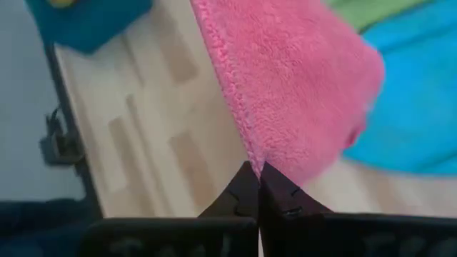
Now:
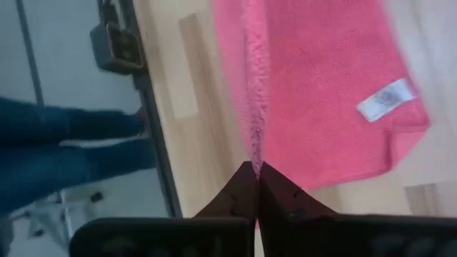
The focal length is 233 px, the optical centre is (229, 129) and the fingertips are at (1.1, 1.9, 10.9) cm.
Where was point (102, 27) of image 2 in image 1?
[49, 136]
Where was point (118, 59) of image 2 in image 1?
[62, 156]
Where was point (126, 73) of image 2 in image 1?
[68, 164]
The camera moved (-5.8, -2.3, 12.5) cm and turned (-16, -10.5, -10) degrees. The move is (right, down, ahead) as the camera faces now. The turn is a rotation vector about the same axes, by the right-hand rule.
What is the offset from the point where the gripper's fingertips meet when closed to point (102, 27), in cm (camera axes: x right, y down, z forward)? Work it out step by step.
Match in image 1: (49, 136)
Lens distortion: small
With the camera's turn undone = (49, 136) rotated by (16, 10.5, 10) degrees = (110, 47)
Shift in y = 47 - 27 = 20 px
Pixels from centre = 47 - 129 = -82 px
Depth = (focal length * move down - pixels from centre * move ahead) / shift = (233 * (-2.3) - (-82) * 12.5) / 20 = (-535.9 - (-1025)) / 20 = 489.1 / 20 = 24.5 cm
Right of the camera ≈ -13.6 cm
Down from the camera ≈ -10.9 cm
Offset = (right, down, depth) - fingertips = (-13.6, -10.9, 24.5) - (1.1, 1.9, 10.9) = (-14.7, -12.8, 13.6) cm
Between the fingers? no
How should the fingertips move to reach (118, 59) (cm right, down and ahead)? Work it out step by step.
Match in image 1: (62, 156)
Lens distortion: small
With the camera's turn undone = (62, 156) rotated by (16, 10.5, 10) degrees = (120, 68)
Shift in y = 68 - 59 = 9 px, too small to triangulate
Estimated depth ≈ 24.6 cm
Right of the camera ≈ -11.9 cm
Down from the camera ≈ -7.5 cm
Offset = (right, down, depth) - fingertips = (-11.9, -7.5, 24.6) - (1.1, 1.9, 10.9) = (-13.0, -9.4, 13.7) cm
Between the fingers? no
